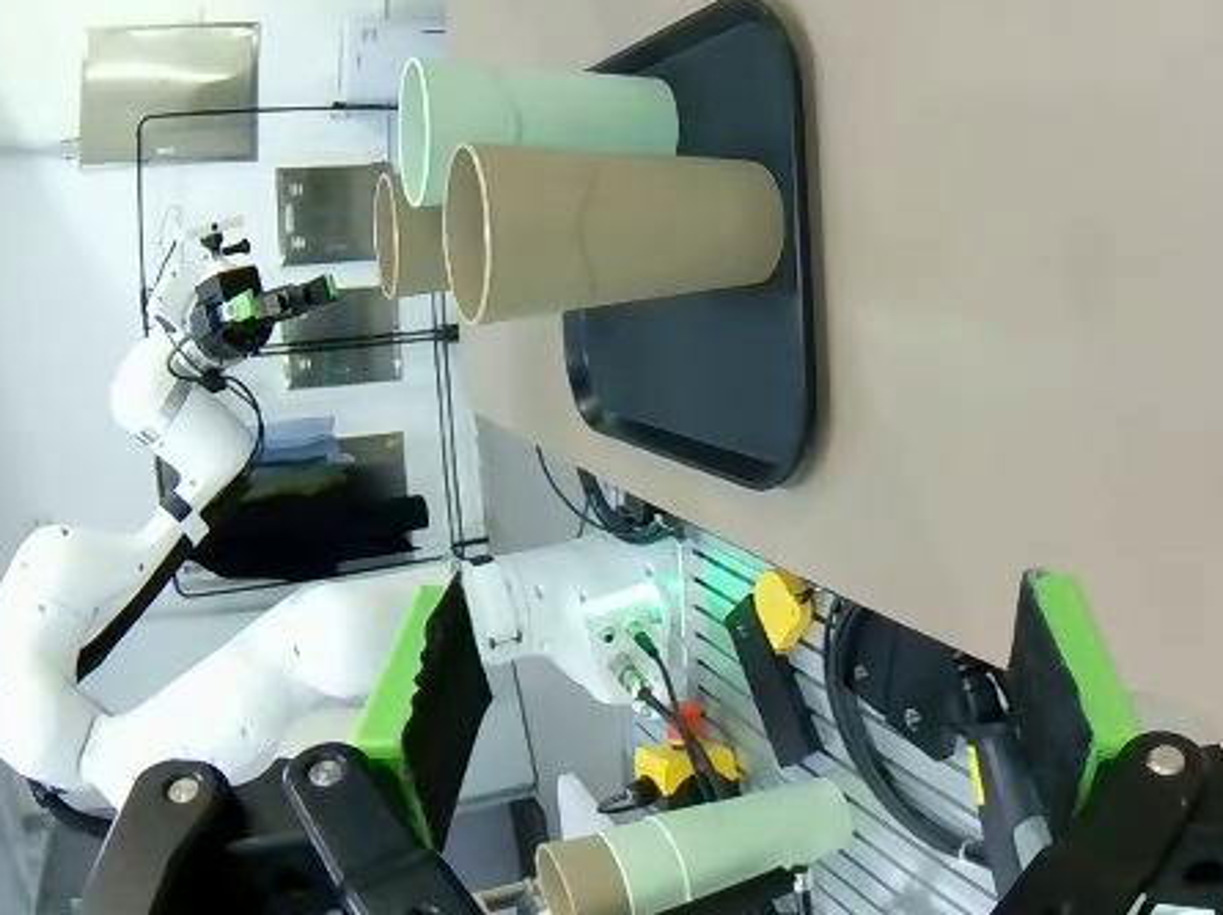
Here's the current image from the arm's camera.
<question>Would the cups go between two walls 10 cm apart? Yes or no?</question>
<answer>yes</answer>
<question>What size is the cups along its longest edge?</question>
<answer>about 17.3 cm</answer>
